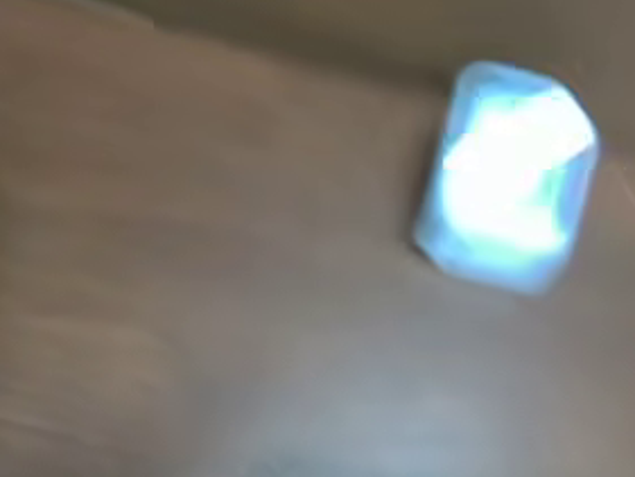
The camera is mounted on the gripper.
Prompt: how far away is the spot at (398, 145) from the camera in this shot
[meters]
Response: 0.601 m

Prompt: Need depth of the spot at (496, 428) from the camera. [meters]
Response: 0.520 m

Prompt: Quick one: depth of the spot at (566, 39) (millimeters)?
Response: 552 mm

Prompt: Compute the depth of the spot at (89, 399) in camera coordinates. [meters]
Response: 0.490 m

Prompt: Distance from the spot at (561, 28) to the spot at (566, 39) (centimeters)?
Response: 1.3 cm

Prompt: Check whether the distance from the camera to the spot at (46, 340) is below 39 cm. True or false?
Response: false

